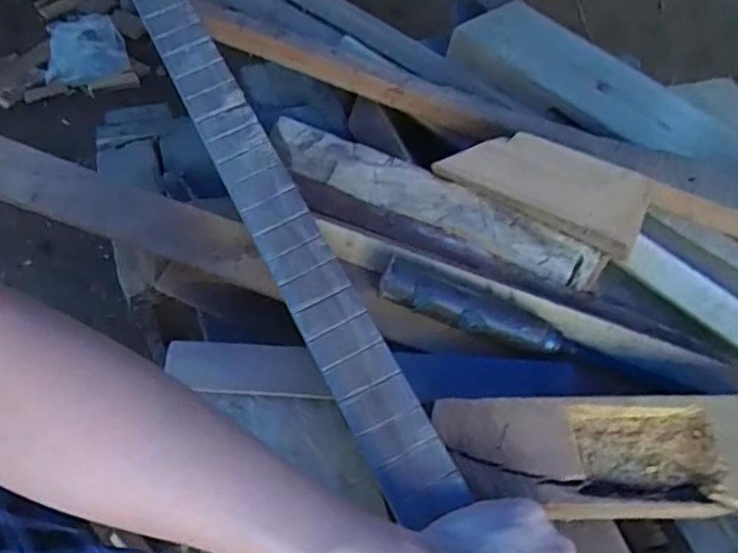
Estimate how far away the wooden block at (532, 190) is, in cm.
46.8
